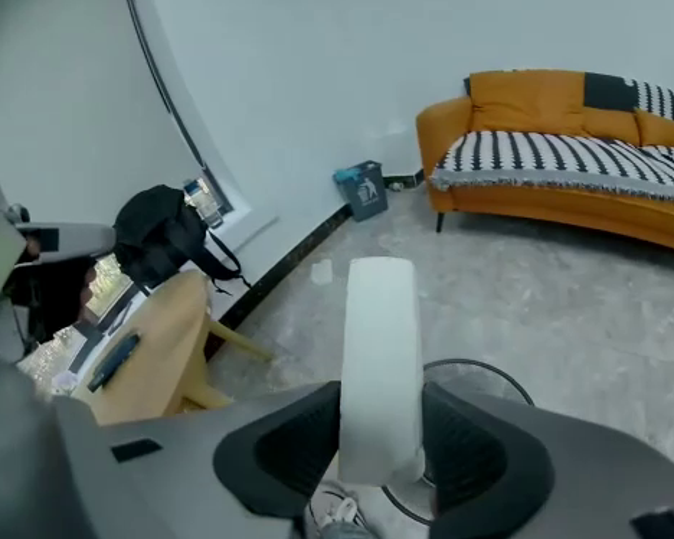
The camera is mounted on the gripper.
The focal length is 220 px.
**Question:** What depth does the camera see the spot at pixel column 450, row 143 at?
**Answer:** Roughly 64.8 centimetres from the viewpoint.

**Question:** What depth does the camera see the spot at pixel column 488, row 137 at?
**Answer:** Roughly 64.0 centimetres from the viewpoint.

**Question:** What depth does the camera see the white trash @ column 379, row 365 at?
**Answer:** Roughly 8.8 centimetres from the viewpoint.

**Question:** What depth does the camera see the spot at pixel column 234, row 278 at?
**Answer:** Roughly 95.3 centimetres from the viewpoint.

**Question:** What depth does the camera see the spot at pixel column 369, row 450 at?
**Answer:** Roughly 7.5 centimetres from the viewpoint.

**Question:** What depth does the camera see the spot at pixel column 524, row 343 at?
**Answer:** Roughly 43.0 centimetres from the viewpoint.

